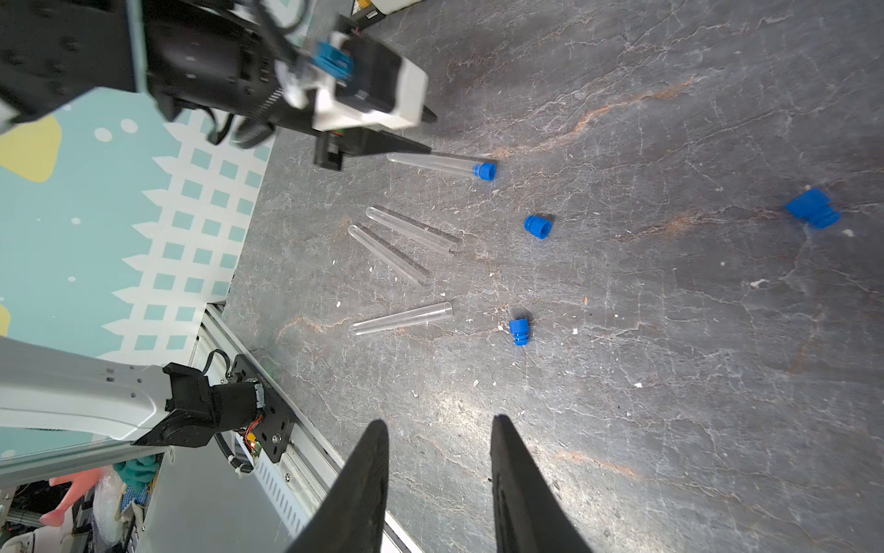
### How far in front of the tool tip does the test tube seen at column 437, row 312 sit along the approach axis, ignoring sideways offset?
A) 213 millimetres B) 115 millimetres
A)

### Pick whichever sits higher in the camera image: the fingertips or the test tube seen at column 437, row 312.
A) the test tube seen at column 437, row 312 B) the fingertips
A)

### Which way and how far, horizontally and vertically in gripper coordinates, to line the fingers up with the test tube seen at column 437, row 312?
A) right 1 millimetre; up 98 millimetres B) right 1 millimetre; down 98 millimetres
B)

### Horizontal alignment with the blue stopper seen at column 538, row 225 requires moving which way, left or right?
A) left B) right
B)

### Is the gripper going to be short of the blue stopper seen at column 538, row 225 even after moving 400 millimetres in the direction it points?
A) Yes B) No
B)

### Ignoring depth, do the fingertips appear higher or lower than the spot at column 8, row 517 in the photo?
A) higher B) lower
A)

